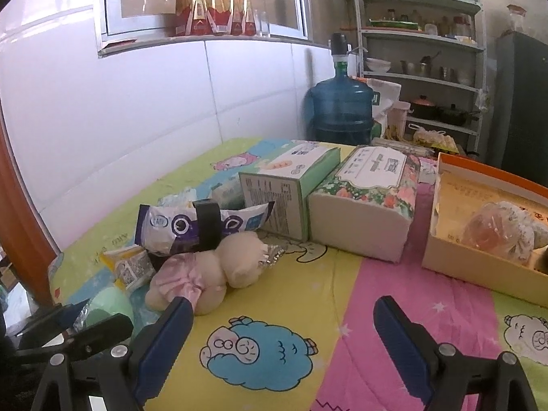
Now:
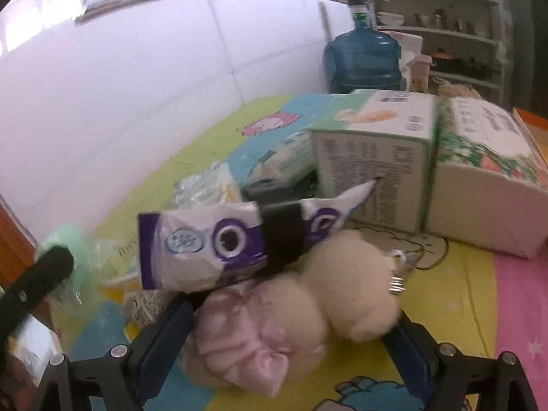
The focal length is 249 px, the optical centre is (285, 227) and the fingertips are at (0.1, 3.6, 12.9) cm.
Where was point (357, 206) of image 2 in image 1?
[255, 217]
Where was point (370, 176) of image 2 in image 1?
[269, 201]
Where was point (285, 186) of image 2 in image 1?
[221, 204]
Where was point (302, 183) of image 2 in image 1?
[237, 205]
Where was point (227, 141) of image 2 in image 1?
[201, 173]
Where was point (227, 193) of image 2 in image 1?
[188, 205]
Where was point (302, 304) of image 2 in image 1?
[211, 263]
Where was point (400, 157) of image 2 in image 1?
[284, 190]
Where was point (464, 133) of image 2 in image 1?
[341, 174]
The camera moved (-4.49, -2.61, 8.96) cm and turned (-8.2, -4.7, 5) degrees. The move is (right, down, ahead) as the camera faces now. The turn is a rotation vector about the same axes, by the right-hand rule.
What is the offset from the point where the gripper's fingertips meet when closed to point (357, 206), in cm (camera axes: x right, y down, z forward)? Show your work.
Same point in image 1: (255, 217)
Lens distortion: small
Corrected for the turn = (255, 217) rotated by (8.2, 4.7, -5) degrees = (273, 183)
Parallax in x = 273 − 357 = -84 px
Pixels from centre = 273 − 285 = -12 px
Depth = (focal length × move right − pixels from centre × move ahead) / parallax = (249 × (-4.49) − (-12) × 8.96) / (-84) = (-1118.01 − (-107.52)) / (-84) = -1010.49 / (-84) = 12.0 cm
Right of the camera ≈ 3.6 cm
Down from the camera ≈ -1.1 cm
Offset = (right, down, depth) − fingertips = (3.6, -1.1, 12.0) − (0.1, 3.6, 12.9) = (3.5, -4.7, -0.9) cm
Between the fingers? no
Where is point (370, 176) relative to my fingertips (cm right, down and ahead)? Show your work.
Same point in image 1: (269, 201)
Lens distortion: small
Corrected for the turn = (269, 201) rotated by (8.2, 4.7, -5) degrees = (285, 165)
Parallax in x = 285 − 370 = -85 px
Pixels from centre = 285 − 285 = 0 px
Depth = (focal length × move right − pixels from centre × move ahead) / parallax = (249 × (-4.49) − 0 × 8.96) / (-85) = (-1118.01 − 0) / (-85) = -1118.01 / (-85) = 13.2 cm
Right of the camera ≈ 4.8 cm
Down from the camera ≈ -2.9 cm
Offset = (right, down, depth) − fingertips = (4.8, -2.9, 13.2) − (0.1, 3.6, 12.9) = (4.7, -6.5, 0.3) cm
Between the fingers? no
